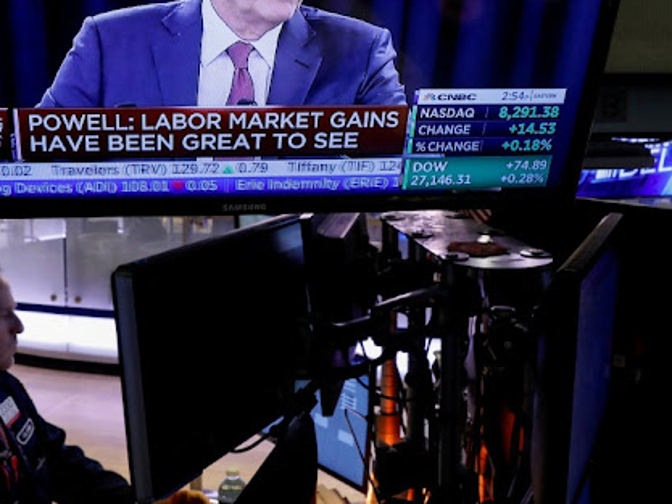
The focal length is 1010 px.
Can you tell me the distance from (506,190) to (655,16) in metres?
0.49

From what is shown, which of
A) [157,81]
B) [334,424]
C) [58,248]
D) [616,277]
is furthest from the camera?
[58,248]

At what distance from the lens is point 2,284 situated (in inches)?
101

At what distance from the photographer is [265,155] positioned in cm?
175

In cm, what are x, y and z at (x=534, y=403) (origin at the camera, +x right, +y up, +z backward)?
(34, -26, -175)

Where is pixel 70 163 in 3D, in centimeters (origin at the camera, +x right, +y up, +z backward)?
(-46, 15, -172)

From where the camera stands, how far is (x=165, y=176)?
1747 millimetres

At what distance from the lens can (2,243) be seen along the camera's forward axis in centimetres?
693

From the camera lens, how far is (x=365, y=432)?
101 inches

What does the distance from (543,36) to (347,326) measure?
2.19 ft

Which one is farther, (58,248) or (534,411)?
(58,248)

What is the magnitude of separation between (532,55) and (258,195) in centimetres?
54

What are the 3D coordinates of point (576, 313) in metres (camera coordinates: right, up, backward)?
(0.36, -0.09, -1.54)

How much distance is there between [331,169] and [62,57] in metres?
0.50

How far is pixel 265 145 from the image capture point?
173cm

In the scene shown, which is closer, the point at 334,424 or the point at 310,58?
the point at 310,58

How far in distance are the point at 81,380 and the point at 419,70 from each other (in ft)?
17.5

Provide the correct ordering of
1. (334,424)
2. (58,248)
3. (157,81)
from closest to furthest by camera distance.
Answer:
(157,81)
(334,424)
(58,248)

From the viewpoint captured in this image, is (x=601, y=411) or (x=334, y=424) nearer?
(x=601, y=411)

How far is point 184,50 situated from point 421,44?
15.8 inches

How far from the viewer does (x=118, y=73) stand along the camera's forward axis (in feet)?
5.47

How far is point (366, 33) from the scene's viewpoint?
169cm

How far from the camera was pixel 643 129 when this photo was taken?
6.94 feet
